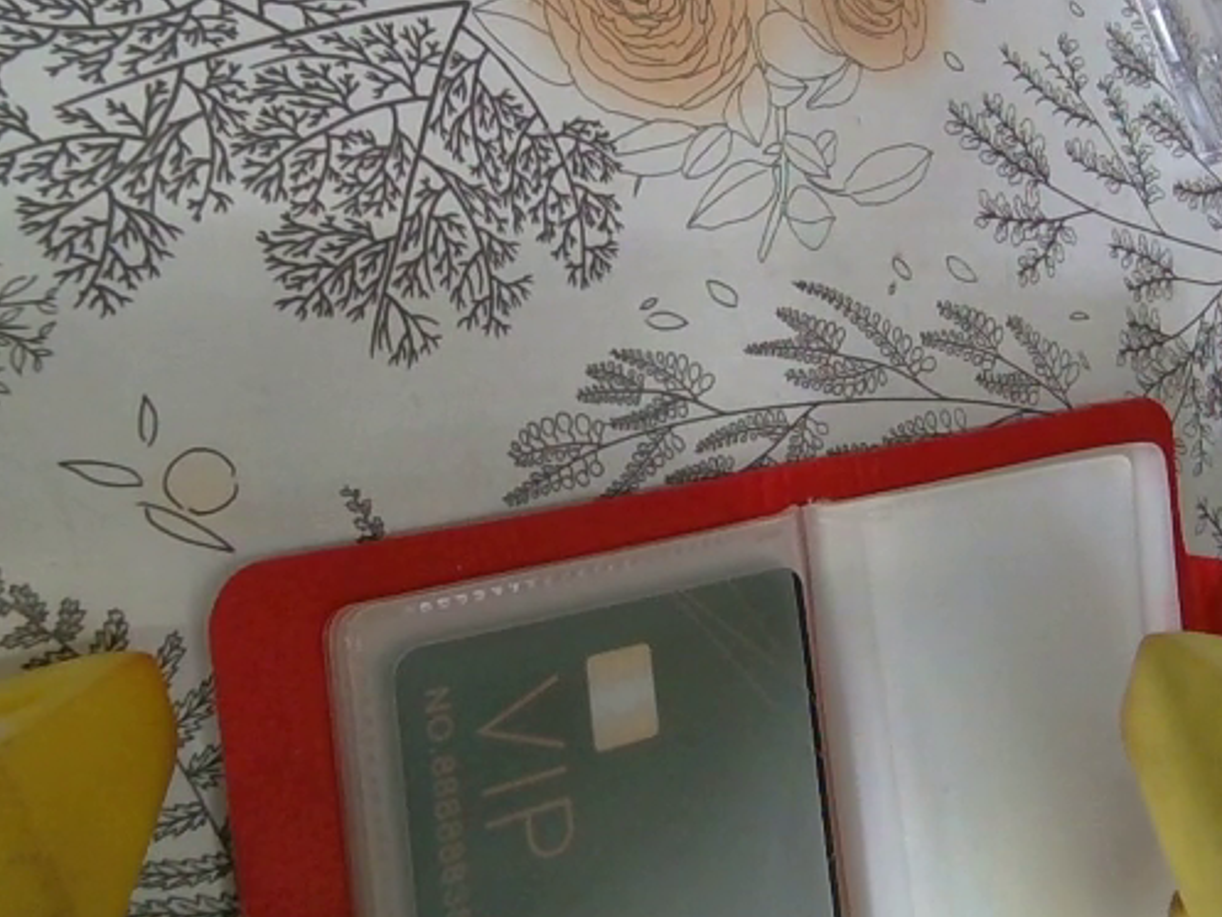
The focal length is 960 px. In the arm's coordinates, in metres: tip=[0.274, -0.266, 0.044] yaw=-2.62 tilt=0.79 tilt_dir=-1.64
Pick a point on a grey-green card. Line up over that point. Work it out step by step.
Grey-green card: at (620, 795)
Going straight down, the gripper lands at: (570, 667)
Offset right in the picture ≈ 0.006 m
Offset up in the picture ≈ -0.015 m
Picture right, in the arm's axes = (cos(yaw), sin(yaw)) = (cos(-2.62), sin(-2.62)) = (-0.867, -0.498)
Picture up, in the arm's axes = (-sin(yaw), cos(yaw)) = (0.498, -0.867)
Move = offset right × picture right + offset up × picture up = 0.006 × (-0.867, -0.498) + (-0.015) × (0.498, -0.867) = (-0.013, 0.010) m
Goal = tip + move = (0.274, -0.266) + (-0.013, 0.010) = (0.261, -0.256) m
Distance to move = √((-0.013)² + 0.010²) = 0.016 m
Lined up before moving (within 0.02 m)? 0.016 < 0.02, so yes
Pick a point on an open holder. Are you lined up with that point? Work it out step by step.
Open holder: at (276, 635)
Going straight down, the gripper lands at: (570, 667)
Offset right in the picture ≈ -0.032 m
Offset up in the picture ≈ 0.005 m
Picture right, in the arm's axes = (cos(yaw), sin(yaw)) = (cos(-2.62), sin(-2.62)) = (-0.867, -0.498)
Picture up, in the arm's axes = (-sin(yaw), cos(yaw)) = (0.498, -0.867)
Move = offset right × picture right + offset up × picture up = -0.032 × (-0.867, -0.498) + 0.005 × (0.498, -0.867) = (0.030, 0.012) m
Goal = tip + move = (0.274, -0.266) + (0.030, 0.012) = (0.304, -0.254) m
Distance to move = √(0.030² + 0.012²) = 0.032 m
Lined up (within 0.02 m)? 0.032 ≥ 0.02, so no
